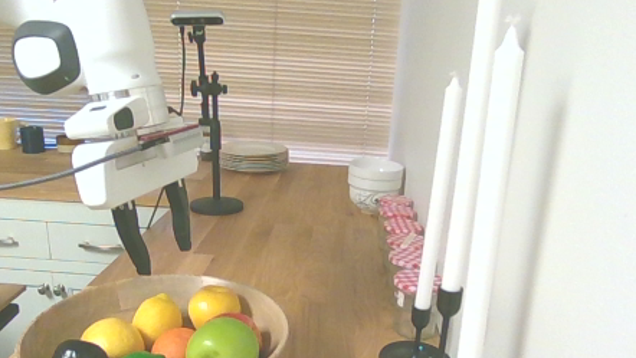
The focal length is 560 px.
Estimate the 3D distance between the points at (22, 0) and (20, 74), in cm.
17.4
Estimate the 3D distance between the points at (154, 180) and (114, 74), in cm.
13.3
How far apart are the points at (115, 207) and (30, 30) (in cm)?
22.2
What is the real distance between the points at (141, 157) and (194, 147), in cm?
11.1
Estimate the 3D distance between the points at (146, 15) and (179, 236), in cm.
28.4
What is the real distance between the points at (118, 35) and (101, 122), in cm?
10.5
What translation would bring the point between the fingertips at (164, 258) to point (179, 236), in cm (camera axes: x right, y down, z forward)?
1.2, -2.8, 3.1
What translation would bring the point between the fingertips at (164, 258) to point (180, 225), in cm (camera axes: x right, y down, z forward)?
1.6, -4.4, 2.4
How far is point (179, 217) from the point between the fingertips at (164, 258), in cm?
5.9
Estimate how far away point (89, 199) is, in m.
0.626
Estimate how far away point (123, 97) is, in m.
0.644
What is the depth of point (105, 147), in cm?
61.4
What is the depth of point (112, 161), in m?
0.633
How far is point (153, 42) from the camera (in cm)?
66.5
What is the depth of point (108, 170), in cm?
62.2
